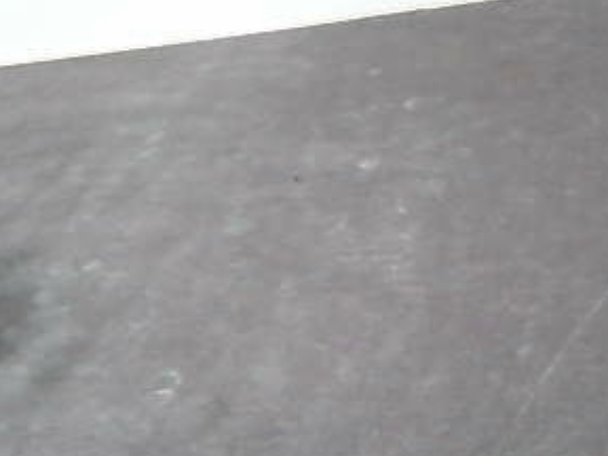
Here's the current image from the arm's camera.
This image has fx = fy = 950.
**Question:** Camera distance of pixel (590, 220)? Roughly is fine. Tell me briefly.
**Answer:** The z-distance from the camera to pixel (590, 220) is 42 centimeters.

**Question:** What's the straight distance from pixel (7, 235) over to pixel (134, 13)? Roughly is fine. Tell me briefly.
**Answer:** A string stretched from pixel (7, 235) to pixel (134, 13) would measure 33 centimeters.

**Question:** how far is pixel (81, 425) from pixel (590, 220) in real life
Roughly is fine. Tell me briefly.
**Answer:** Straight-line distance, pixel (590, 220) to pixel (81, 425): 23 centimeters.

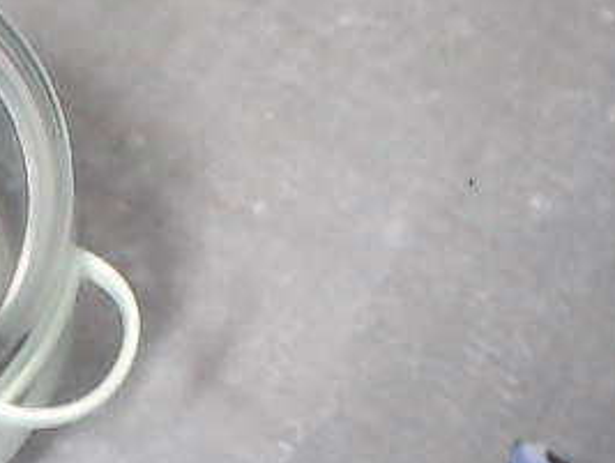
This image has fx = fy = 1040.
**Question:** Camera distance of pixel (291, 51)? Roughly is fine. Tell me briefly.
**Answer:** The z-distance from the camera to pixel (291, 51) is 60 centimeters.

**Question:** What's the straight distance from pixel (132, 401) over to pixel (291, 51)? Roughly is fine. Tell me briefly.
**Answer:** A string stretched from pixel (132, 401) to pixel (291, 51) would measure 23 centimeters.

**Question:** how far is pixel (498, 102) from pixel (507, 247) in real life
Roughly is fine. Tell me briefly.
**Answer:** Straight-line distance, pixel (507, 247) to pixel (498, 102): 9 centimeters.

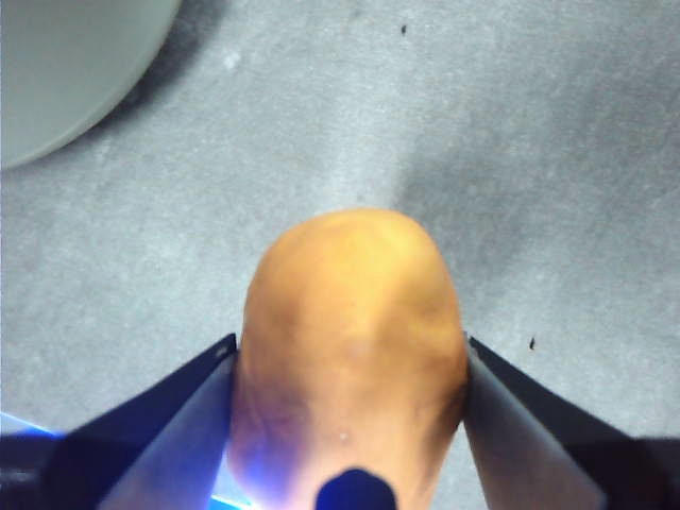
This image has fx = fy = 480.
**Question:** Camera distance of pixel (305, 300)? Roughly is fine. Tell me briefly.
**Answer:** The z-distance from the camera to pixel (305, 300) is 10 centimeters.

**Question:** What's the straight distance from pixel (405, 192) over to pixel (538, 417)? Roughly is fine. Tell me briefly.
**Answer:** A string stretched from pixel (405, 192) to pixel (538, 417) would measure 16 centimeters.

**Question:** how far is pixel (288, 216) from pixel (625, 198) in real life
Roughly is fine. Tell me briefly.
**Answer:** Straight-line distance, pixel (625, 198) to pixel (288, 216): 16 centimeters.

